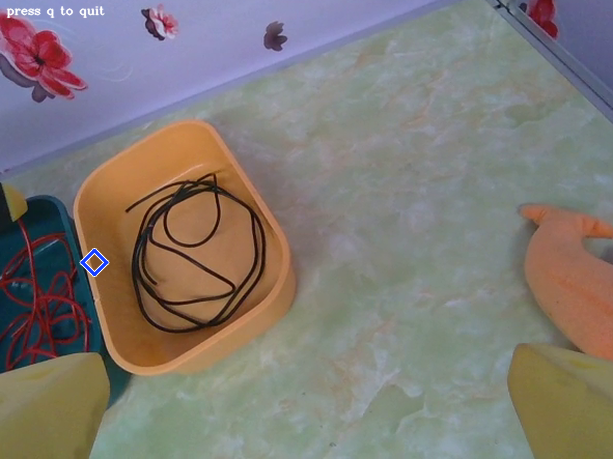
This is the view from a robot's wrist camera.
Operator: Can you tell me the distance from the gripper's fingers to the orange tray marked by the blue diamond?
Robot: That's about 33.2 cm.
